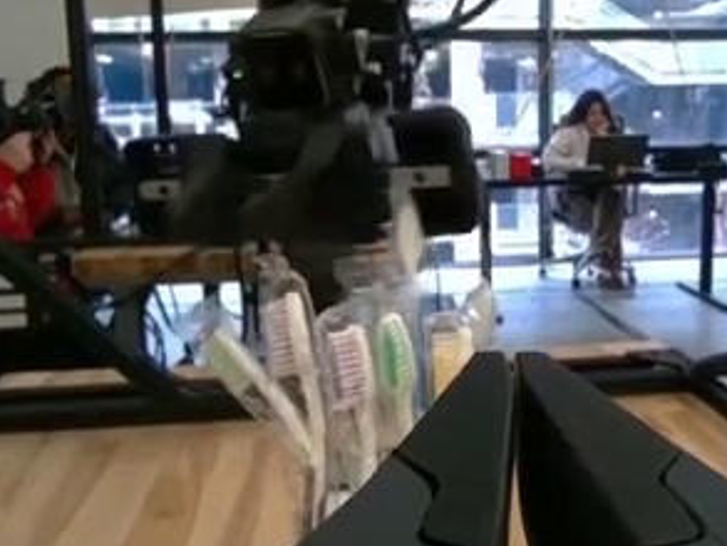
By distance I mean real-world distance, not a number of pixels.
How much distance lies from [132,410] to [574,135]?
3.762m

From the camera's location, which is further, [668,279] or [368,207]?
[668,279]

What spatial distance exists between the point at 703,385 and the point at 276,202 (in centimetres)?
57.9

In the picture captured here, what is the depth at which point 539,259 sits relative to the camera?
451.2 cm

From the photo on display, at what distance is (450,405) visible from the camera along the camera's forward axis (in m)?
0.087

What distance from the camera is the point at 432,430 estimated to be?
3.18 inches

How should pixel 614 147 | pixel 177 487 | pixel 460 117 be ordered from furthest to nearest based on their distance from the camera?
pixel 614 147 → pixel 177 487 → pixel 460 117

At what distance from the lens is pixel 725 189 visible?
4667 mm

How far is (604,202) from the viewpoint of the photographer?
4269 millimetres

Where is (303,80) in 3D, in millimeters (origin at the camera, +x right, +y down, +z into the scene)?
(-24, -80, 340)

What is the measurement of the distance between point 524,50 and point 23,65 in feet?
8.550

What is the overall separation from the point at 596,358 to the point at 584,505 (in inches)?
31.13

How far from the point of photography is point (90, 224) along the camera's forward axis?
1939 millimetres

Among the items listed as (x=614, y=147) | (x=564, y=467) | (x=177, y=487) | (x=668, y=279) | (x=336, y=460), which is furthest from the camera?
(x=668, y=279)

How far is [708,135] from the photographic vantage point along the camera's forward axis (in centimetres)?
463.6

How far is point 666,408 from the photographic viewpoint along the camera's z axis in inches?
28.68

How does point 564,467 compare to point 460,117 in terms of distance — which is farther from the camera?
point 460,117

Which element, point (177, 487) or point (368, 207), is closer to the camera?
point (368, 207)

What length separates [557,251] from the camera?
452.4 centimetres

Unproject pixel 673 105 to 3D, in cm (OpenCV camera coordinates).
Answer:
(184.4, -99.5, 461.4)

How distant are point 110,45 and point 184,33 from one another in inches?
16.75

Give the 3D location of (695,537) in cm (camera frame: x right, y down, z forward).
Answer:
(2.5, 2.0, 5.9)

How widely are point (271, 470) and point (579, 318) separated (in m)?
3.353
